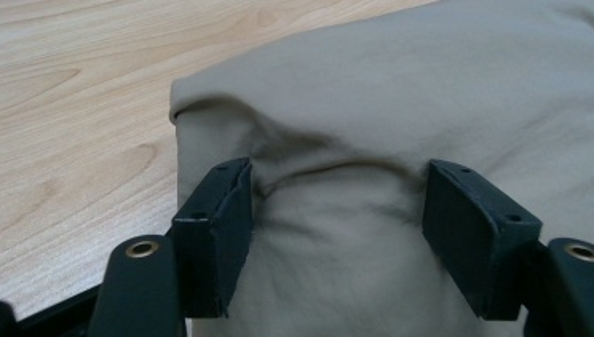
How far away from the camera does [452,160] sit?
0.112 meters

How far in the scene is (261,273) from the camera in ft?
0.324

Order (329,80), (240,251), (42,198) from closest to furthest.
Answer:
(240,251) < (329,80) < (42,198)

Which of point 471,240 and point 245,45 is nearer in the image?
point 471,240

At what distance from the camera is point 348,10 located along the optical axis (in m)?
0.215

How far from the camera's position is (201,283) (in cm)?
7.2

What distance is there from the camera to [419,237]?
102 millimetres

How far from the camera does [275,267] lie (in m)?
0.098

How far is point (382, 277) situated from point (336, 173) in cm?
3.3

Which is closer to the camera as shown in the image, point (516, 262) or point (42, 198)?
point (516, 262)

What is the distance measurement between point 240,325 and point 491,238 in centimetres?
6.6

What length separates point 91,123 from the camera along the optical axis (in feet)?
0.520

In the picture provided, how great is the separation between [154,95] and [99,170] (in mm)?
45

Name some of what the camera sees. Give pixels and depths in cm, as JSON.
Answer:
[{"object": "cloth", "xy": [446, 77], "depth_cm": 12.7}]

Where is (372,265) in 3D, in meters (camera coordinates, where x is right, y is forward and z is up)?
(0.021, 0.095, -0.027)

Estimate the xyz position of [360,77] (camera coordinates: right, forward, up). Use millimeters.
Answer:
(22, 118, 31)

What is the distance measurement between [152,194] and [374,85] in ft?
0.321

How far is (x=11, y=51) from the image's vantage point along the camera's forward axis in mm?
176
